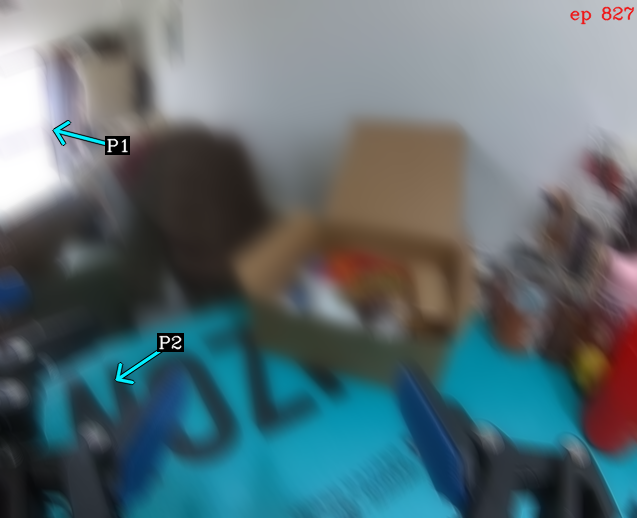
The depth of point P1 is 236.2 centimeters.
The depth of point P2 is 34.0 centimeters.
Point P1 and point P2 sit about 341.2 centimeters from each other.
